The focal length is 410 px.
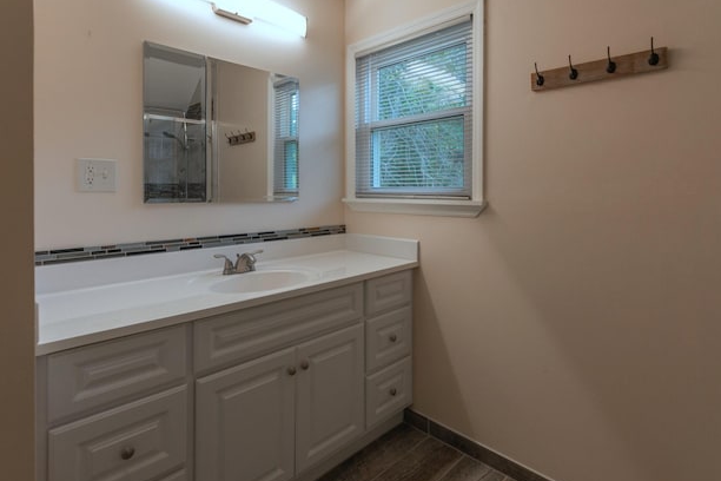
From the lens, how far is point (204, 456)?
4.04ft

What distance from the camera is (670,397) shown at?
1.33 metres

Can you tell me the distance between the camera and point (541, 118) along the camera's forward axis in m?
1.57

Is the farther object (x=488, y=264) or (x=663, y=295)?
(x=488, y=264)

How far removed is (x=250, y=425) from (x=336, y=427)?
0.43 metres

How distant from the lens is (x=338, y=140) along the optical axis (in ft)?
7.66

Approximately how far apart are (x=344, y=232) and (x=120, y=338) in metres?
1.47

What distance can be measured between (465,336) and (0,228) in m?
1.72

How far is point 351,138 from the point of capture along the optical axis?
90.8 inches

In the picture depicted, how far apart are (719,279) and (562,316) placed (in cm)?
48

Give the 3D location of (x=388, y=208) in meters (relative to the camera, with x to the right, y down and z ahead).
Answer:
(0.14, -0.17, 2.14)

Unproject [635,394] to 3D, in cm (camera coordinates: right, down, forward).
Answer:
(94, 53, 140)

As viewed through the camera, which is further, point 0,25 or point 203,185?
point 203,185

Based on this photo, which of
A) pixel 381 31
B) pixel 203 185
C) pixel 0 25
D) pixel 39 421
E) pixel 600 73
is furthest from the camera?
pixel 381 31

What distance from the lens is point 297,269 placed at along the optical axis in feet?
6.19

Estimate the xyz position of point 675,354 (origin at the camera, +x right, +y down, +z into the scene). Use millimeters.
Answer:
(1015, 366, 1323)

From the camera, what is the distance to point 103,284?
4.88ft

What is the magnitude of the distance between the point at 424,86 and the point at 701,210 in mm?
1228

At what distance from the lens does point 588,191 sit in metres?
1.47

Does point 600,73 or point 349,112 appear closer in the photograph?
point 600,73

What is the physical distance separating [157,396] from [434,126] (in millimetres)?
1584

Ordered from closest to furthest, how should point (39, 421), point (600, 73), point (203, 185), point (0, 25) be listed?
point (0, 25), point (39, 421), point (600, 73), point (203, 185)

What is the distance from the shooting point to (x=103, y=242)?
1496 mm
